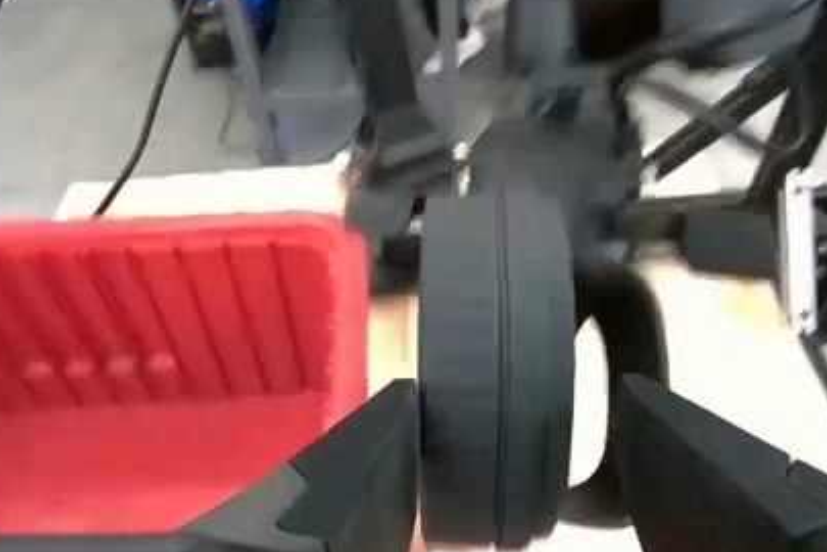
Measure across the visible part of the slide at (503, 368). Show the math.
True size ≈ 2.5 cm
Opposite edges: (419, 368), (572, 368)
Size in pixels = 572 - 419 = 153 px
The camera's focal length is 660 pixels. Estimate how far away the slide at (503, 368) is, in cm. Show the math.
Depth = focal length * true size / size in pixels = 660 * 2.5 / 153 = 10.8 cm
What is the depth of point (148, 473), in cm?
53.7
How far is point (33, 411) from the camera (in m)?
0.564
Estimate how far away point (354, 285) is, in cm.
42.0
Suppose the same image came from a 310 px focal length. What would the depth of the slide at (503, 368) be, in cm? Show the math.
Depth = focal length * true size / size in pixels = 310 * 2.5 / 153 = 5.1 cm
